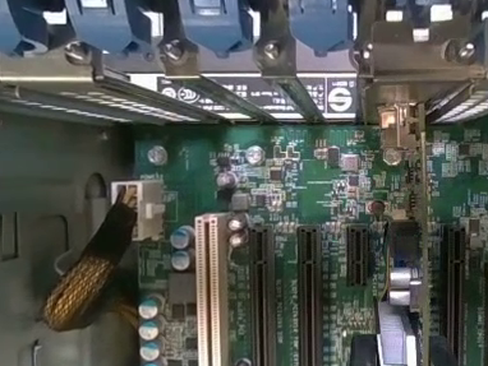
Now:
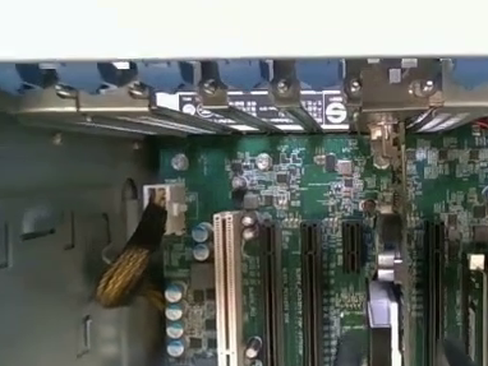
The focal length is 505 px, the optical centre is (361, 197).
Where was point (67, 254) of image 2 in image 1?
[7, 265]
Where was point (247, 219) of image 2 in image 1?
[234, 223]
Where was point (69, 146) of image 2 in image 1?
[12, 132]
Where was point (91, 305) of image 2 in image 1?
[37, 328]
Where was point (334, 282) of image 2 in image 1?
[335, 296]
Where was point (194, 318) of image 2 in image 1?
[173, 336]
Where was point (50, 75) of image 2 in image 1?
out of view
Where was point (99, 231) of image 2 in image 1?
[53, 236]
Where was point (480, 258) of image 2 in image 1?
out of view
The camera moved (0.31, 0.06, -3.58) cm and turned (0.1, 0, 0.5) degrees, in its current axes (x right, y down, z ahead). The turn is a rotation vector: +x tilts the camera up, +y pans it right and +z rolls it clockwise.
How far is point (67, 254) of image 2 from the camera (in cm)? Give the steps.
Same point in image 1: (7, 265)
Lens distortion: too large to triangulate
Estimated depth ≈ 18.3 cm
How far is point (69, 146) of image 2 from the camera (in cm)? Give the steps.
Same point in image 1: (12, 132)
Lens distortion: too large to triangulate
Estimated depth ≈ 18.4 cm
